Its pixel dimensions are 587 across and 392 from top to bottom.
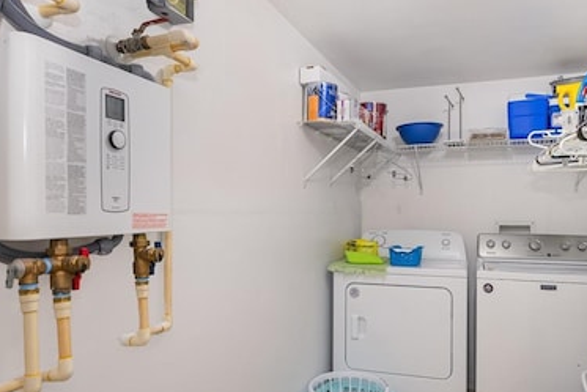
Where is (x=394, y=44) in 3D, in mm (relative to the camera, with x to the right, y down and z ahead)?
(629, -913, 2496)

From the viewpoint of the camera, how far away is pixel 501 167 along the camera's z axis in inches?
119

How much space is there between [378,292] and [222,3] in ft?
5.97

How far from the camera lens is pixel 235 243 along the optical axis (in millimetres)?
1729

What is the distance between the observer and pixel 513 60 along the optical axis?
264 centimetres

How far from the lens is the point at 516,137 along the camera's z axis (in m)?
2.65

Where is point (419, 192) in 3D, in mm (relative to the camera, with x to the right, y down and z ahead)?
(1050, -16, 3262)

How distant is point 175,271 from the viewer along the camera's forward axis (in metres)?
1.40

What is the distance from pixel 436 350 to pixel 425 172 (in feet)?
4.74

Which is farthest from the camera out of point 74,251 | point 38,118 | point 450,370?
point 450,370

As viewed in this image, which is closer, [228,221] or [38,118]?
[38,118]

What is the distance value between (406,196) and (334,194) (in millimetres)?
776

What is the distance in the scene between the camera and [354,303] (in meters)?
2.58

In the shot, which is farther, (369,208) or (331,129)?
(369,208)

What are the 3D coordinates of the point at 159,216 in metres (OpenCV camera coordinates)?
(-0.36, 0.06, 1.14)

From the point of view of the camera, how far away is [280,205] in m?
2.13

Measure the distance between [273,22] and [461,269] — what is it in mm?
1781

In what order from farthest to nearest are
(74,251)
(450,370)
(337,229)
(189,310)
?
(337,229) > (450,370) > (189,310) > (74,251)

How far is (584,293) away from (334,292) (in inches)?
57.3

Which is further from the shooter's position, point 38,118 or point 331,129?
point 331,129

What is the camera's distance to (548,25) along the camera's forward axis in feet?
7.02

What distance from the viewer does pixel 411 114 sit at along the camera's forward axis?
3.34 metres

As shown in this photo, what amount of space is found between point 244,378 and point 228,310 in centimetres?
35
